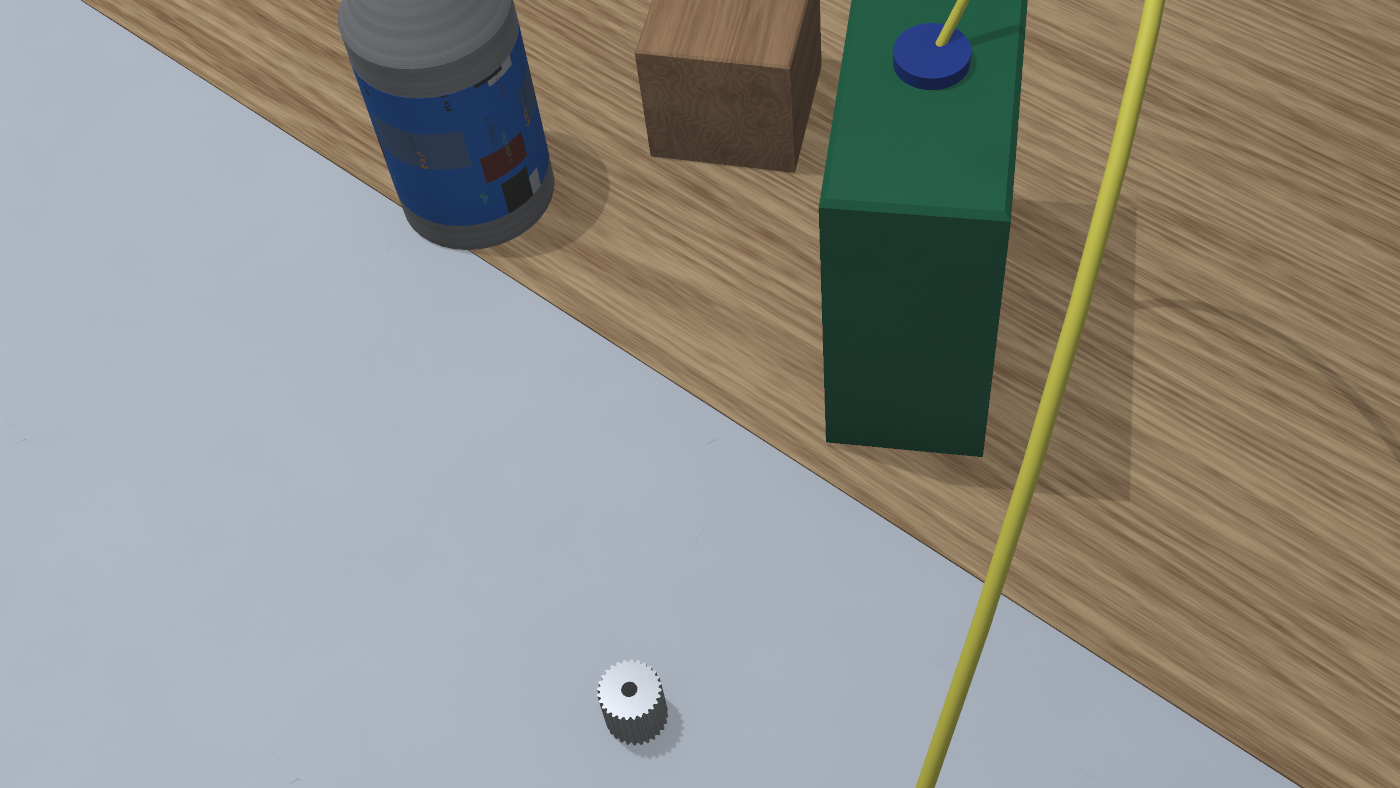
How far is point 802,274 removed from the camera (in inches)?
24.90

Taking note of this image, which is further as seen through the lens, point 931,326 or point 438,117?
point 438,117

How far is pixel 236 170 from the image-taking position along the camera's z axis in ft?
2.257

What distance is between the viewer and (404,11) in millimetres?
562

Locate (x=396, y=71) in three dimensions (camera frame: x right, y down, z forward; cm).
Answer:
(-10.5, -11.2, 57.2)

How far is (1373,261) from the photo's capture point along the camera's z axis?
2.016ft

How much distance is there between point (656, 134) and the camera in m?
0.659

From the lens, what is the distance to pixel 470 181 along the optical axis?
0.620m

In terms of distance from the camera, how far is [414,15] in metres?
0.562

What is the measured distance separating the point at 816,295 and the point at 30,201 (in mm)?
332

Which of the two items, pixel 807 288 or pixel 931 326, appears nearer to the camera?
pixel 931 326

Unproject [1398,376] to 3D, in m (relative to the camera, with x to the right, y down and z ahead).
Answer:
(0.248, -0.006, 0.586)

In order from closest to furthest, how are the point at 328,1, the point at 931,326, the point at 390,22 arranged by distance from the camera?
1. the point at 931,326
2. the point at 390,22
3. the point at 328,1

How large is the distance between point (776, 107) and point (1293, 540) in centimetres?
24.5

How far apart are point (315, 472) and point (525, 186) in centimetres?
13.6

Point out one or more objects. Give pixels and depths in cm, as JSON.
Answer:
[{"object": "block", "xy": [729, 79], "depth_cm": 62.4}]

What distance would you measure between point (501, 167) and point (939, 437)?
19.3 centimetres

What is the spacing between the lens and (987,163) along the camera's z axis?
1.581 feet
